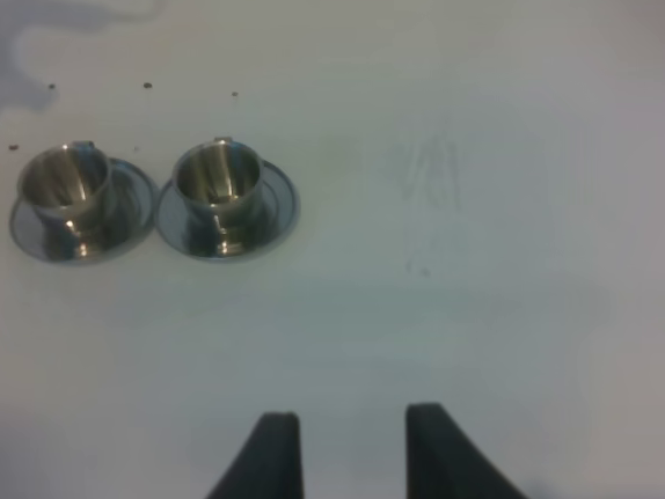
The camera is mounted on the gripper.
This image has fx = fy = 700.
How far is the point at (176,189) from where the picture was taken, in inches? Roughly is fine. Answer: about 16 inches
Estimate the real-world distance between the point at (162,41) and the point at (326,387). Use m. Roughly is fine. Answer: about 0.35 metres
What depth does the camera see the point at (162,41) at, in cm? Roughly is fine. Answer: about 58 centimetres
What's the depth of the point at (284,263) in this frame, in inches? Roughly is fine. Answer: about 17 inches
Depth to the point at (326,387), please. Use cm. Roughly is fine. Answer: about 36 centimetres
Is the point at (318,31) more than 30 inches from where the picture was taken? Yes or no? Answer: no
